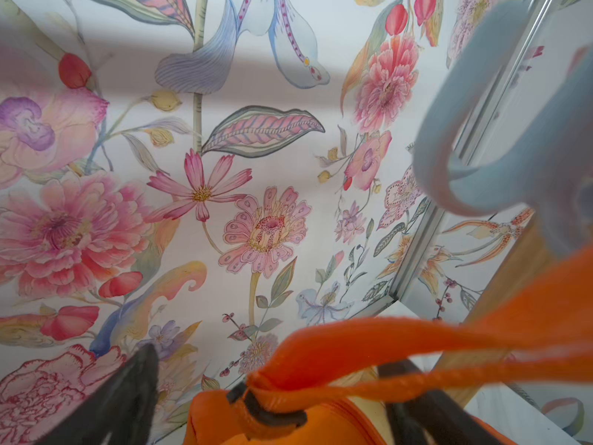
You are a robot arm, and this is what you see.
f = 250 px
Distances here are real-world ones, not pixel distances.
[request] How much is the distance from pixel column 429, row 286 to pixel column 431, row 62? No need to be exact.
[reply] 52 centimeters
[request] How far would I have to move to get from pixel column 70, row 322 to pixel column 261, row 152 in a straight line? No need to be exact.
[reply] 24 centimeters
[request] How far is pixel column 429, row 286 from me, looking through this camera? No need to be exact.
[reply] 72 centimeters
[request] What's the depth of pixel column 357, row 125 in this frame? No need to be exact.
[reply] 36 centimeters
